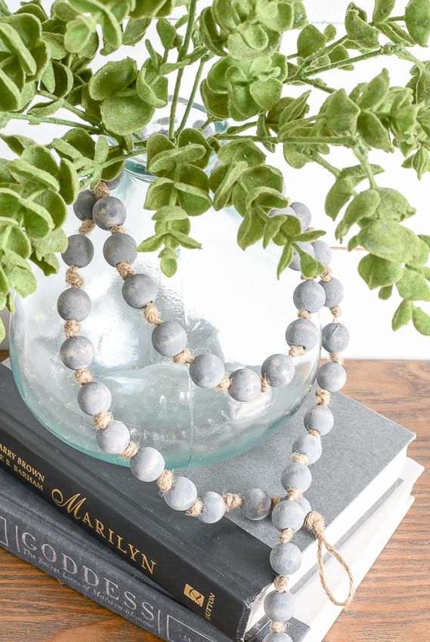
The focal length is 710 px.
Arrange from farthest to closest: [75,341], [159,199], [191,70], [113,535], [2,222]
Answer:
[191,70] > [113,535] > [75,341] > [159,199] > [2,222]

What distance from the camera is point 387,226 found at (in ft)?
0.95

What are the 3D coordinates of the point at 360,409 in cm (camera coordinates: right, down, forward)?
(13, 8, 63)

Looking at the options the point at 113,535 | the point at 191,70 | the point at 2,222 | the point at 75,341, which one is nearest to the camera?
the point at 2,222

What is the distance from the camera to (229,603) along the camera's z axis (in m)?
0.47

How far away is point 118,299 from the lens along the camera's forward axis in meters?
0.49

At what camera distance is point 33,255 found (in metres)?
0.35

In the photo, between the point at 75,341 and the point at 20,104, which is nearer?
the point at 20,104

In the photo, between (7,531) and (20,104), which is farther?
(7,531)

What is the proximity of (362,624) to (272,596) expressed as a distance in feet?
0.40

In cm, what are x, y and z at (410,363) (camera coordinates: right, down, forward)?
(23, 5, 83)

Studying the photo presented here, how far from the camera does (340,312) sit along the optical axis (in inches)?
22.9

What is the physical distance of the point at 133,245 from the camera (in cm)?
44

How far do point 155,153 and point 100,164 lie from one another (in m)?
0.03

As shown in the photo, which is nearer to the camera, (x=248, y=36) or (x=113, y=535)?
(x=248, y=36)

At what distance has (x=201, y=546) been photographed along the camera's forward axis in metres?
0.49

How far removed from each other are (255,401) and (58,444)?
0.16 m

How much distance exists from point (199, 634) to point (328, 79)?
51 centimetres

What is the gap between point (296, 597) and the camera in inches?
20.9

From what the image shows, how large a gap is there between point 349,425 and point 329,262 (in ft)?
0.48

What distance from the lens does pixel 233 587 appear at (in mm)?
475

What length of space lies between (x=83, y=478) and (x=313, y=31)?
0.35 m

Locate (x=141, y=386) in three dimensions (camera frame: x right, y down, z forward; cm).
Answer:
(-5, 5, 49)
